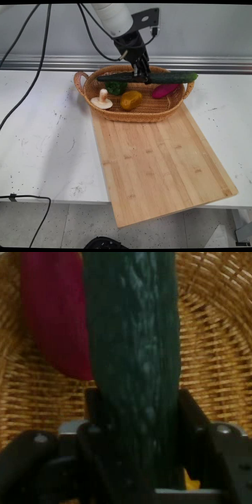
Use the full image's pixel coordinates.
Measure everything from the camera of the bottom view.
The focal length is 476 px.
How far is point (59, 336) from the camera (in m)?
0.263
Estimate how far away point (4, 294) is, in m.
0.298
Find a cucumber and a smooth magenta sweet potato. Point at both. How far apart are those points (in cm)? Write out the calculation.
Cucumber: pixel (129, 298), depth ≈ 14.7 cm
Smooth magenta sweet potato: pixel (52, 294), depth ≈ 25.7 cm
Offset in the image plane ≈ 2.7 cm
Depth offset = 25.7 - 14.7 = 11.0 cm
Distance = √(offset in the image plane² + depth offset²) = √(2.7² + 11.0²) = 11.3 cm
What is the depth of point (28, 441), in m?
0.132
